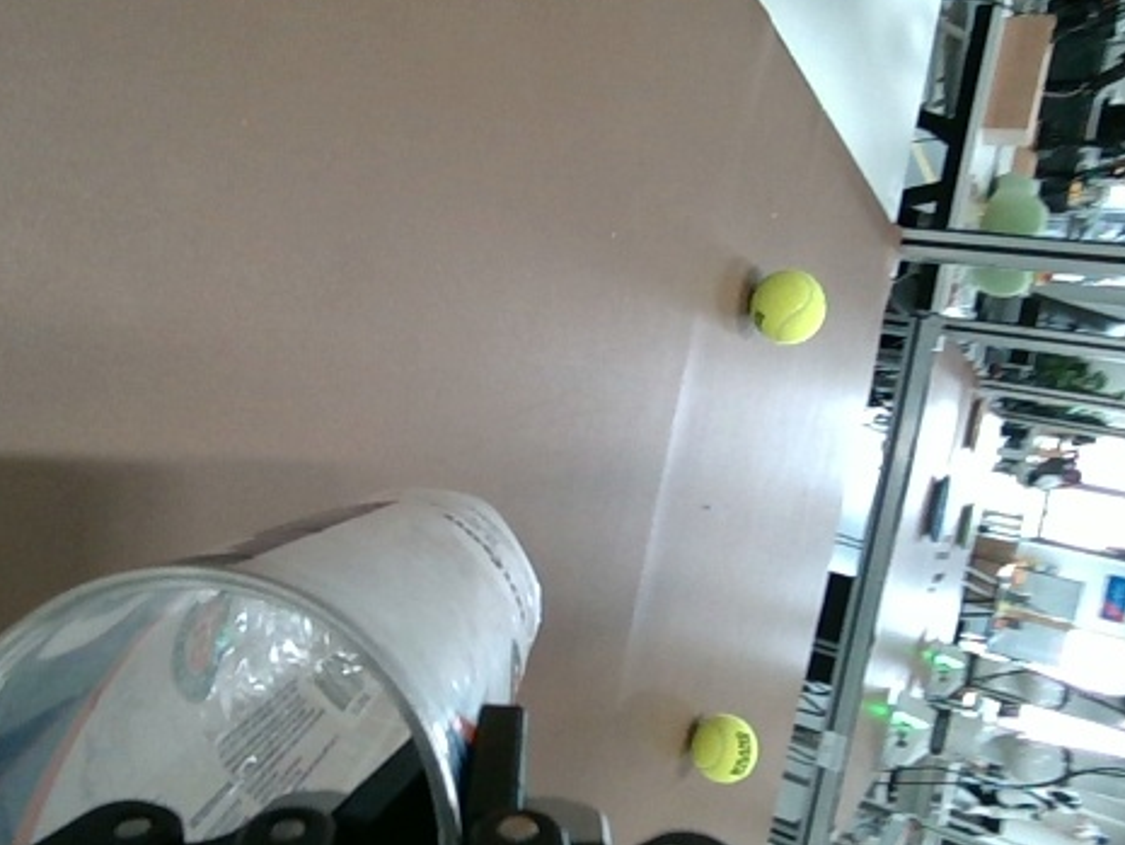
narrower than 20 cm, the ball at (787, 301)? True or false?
true
